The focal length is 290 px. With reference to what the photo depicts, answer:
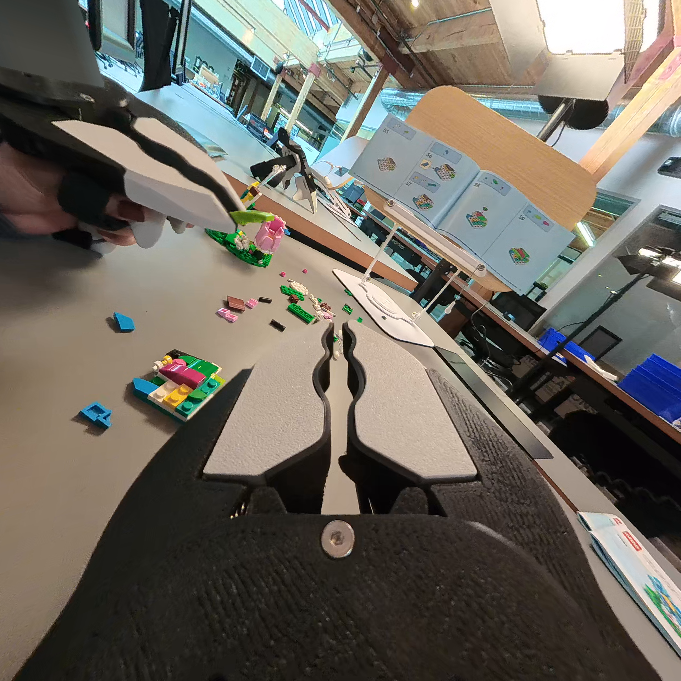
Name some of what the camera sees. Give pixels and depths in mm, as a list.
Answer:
- open instruction book [460, 199]: 490 mm
- white stand [383, 305]: 562 mm
- pink flower build [271, 236]: 364 mm
- booklet [634, 564]: 316 mm
- small multicoloured build [180, 383]: 170 mm

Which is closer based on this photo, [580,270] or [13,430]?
[13,430]

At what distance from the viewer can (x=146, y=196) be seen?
0.502ft

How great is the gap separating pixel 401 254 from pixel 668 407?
1.962 m

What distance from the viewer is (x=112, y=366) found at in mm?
165

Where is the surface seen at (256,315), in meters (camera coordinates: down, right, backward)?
(-0.026, -0.087, -0.295)

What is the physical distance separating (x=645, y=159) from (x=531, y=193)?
13.973 ft

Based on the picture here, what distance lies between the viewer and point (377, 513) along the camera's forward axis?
0.611 ft

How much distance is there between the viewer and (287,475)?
66mm

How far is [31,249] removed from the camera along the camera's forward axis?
0.651ft

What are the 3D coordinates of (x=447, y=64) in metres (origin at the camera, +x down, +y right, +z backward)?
(-4.682, 1.816, -4.851)

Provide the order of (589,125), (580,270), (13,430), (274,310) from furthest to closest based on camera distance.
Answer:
1. (580,270)
2. (589,125)
3. (274,310)
4. (13,430)

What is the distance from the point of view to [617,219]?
317.3 centimetres

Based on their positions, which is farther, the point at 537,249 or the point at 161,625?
the point at 537,249

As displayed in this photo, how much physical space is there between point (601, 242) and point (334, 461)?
4402mm

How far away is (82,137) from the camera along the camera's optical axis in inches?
5.68

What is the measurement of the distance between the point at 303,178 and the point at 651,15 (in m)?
0.662

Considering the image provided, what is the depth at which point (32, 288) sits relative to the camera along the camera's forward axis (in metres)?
0.175
